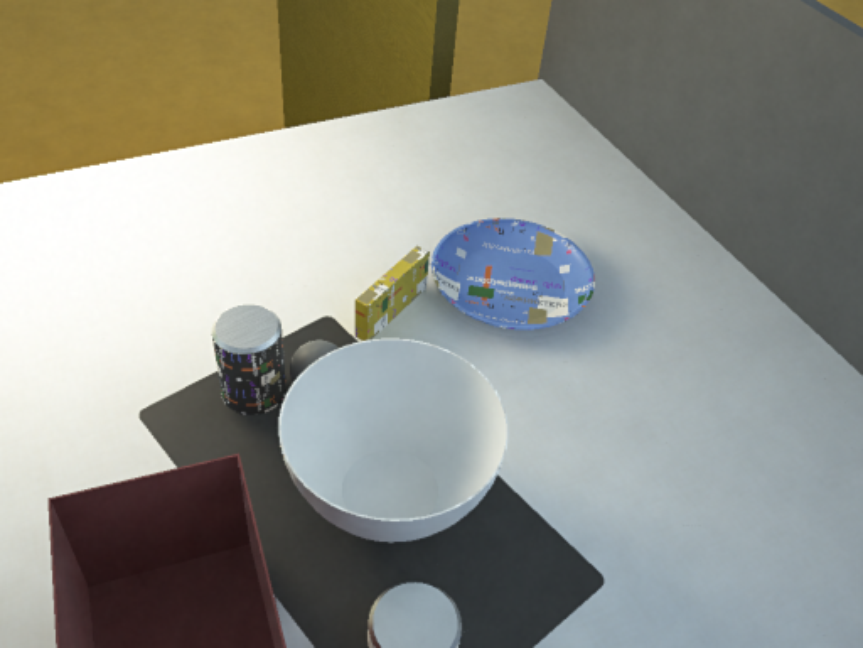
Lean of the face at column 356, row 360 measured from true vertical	10 degrees
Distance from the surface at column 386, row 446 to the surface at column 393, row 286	21.1 centimetres
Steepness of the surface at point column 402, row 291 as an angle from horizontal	89 degrees
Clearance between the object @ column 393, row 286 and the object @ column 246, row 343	11.1 centimetres
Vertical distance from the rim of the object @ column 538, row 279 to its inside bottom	2.3 centimetres
